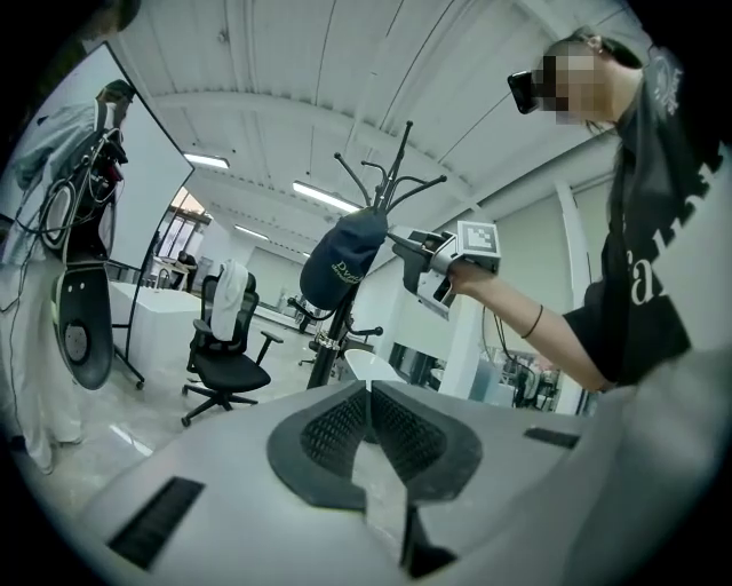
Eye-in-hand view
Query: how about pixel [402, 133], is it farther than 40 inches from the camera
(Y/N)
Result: Y
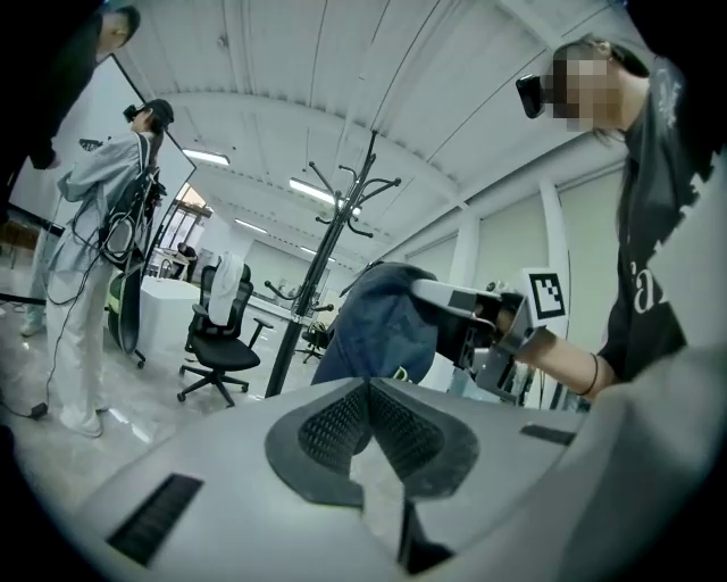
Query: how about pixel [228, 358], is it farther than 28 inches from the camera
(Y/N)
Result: Y
